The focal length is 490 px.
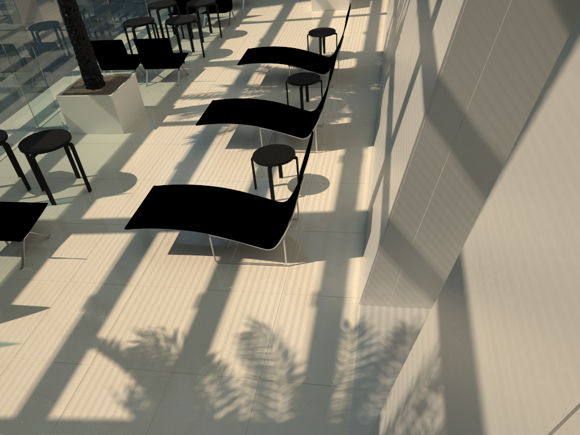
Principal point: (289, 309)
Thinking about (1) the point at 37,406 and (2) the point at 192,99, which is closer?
(1) the point at 37,406

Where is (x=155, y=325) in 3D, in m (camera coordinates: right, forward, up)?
(-1.35, 4.97, -0.17)

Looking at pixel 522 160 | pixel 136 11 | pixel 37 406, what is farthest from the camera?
pixel 136 11

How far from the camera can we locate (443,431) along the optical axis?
172cm

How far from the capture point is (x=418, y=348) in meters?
2.30

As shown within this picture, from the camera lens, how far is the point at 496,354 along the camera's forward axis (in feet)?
4.69

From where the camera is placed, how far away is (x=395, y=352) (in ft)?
14.7

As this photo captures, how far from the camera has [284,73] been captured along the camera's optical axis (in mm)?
9893

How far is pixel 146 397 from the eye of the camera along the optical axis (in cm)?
433

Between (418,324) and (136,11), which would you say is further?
(136,11)

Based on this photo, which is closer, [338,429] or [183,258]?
[338,429]

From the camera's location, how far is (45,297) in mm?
5422

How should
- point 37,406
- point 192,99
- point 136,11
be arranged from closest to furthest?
1. point 37,406
2. point 192,99
3. point 136,11

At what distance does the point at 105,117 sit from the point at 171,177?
2144 millimetres

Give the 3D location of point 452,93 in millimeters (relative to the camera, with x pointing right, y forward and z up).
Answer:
(1130, 3426, 1496)

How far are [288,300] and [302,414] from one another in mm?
1399

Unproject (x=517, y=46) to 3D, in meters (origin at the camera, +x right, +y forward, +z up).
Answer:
(1.46, 3.16, 1.69)

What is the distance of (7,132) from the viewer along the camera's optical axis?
8.10 metres

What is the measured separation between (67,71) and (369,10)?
7824mm

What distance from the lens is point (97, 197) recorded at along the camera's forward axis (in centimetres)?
692

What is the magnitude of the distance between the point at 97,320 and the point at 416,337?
126 inches

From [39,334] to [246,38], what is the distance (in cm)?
974

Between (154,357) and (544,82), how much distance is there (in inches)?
150
